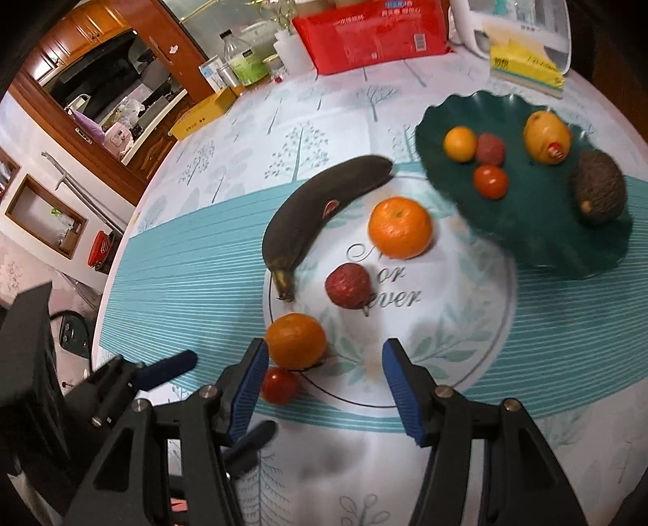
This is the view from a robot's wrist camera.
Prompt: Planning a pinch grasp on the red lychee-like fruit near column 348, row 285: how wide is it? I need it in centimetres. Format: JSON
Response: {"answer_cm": 3.0}

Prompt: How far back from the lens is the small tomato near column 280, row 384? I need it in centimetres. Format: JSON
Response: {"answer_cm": 15.1}

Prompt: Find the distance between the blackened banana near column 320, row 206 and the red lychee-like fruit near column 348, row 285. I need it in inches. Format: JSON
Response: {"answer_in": 3.1}

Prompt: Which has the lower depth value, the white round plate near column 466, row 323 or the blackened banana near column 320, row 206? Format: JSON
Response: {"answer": "white round plate"}

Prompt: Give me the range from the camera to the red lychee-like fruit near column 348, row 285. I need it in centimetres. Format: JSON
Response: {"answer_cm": 15.7}

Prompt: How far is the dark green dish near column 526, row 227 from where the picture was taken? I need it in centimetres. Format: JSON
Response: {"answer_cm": 14.4}

